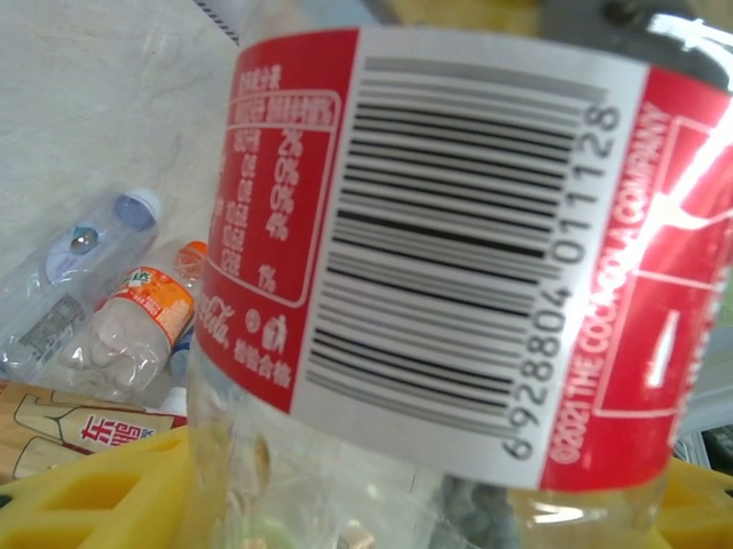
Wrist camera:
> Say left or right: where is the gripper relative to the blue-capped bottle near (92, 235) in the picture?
right
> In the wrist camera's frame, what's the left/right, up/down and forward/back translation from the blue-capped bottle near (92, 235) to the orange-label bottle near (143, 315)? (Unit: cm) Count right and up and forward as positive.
(+7.1, -6.0, -5.8)
